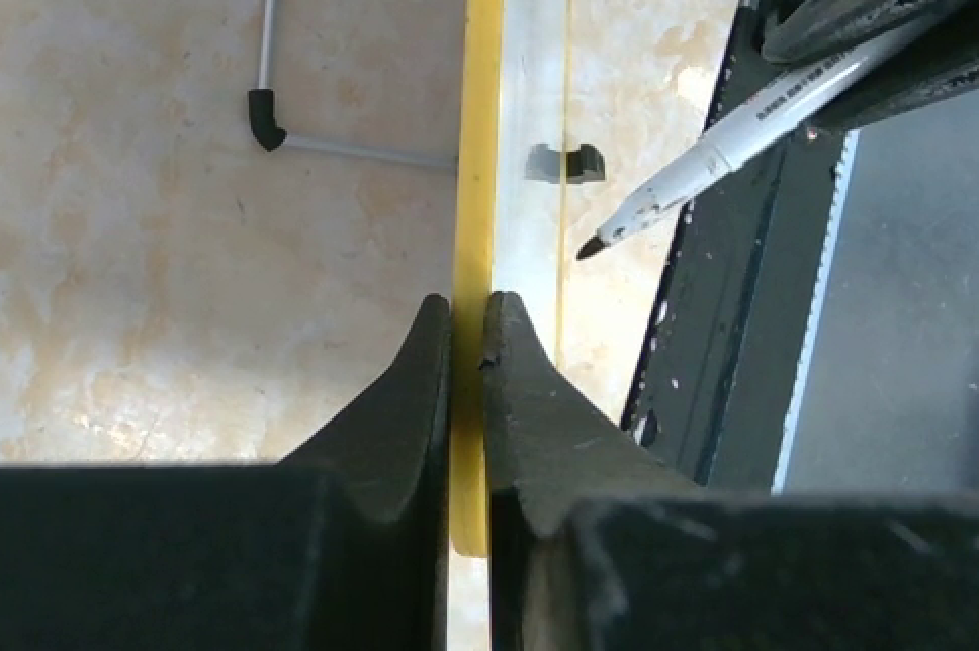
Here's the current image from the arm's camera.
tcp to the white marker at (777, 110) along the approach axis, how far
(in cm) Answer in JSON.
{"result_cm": 4}
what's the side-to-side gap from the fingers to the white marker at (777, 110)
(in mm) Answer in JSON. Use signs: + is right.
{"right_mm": 59}
